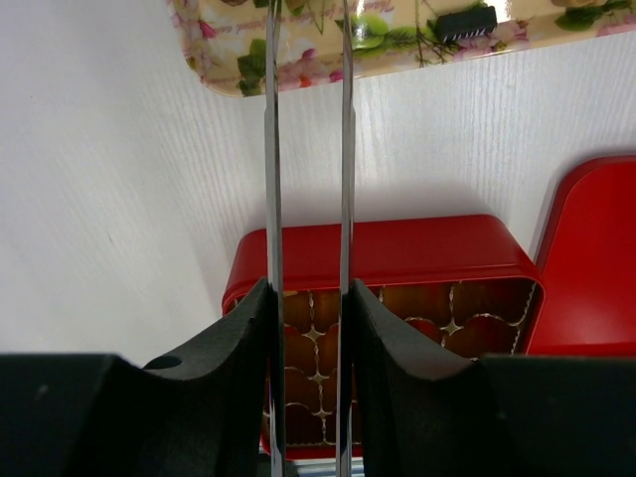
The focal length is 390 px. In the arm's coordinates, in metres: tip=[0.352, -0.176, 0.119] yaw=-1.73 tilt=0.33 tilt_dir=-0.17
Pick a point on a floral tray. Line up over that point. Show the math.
Floral tray: at (222, 32)
Spot straight below the gripper: (311, 181)
Error right in the image ≈ -0.044 m
Error up in the image ≈ 0.082 m
Image right, in the arm's axes = (cos(yaw), sin(yaw)) = (cos(-1.73), sin(-1.73)) = (-0.159, -0.987)
Image up, in the arm's axes = (-sin(yaw), cos(yaw)) = (0.987, -0.159)
Move = error right × image right + error up × image up = -0.044 × (-0.159, -0.987) + 0.082 × (0.987, -0.159) = (0.088, 0.030) m
Goal = tip + move = (0.352, -0.176) + (0.088, 0.030) = (0.440, -0.146) m
Distance to move = √(0.088² + 0.030²) = 0.093 m
Lined up before the move (within 0.02 m)? 0.093 ≥ 0.02, so no
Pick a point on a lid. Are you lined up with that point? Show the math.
Lid: at (586, 260)
Spot straight below the gripper: (311, 181)
Error right in the image ≈ 0.193 m
Error up in the image ≈ -0.059 m
Image right, in the arm's axes = (cos(yaw), sin(yaw)) = (cos(-1.73), sin(-1.73)) = (-0.159, -0.987)
Image up, in the arm's axes = (-sin(yaw), cos(yaw)) = (0.987, -0.159)
Move = error right × image right + error up × image up = 0.193 × (-0.159, -0.987) + (-0.059) × (0.987, -0.159) = (-0.089, -0.181) m
Goal = tip + move = (0.352, -0.176) + (-0.089, -0.181) = (0.263, -0.357) m
Distance to move = √((-0.089)² + (-0.181)²) = 0.202 m
Lined up (within 0.02 m)? 0.202 ≥ 0.02, so no
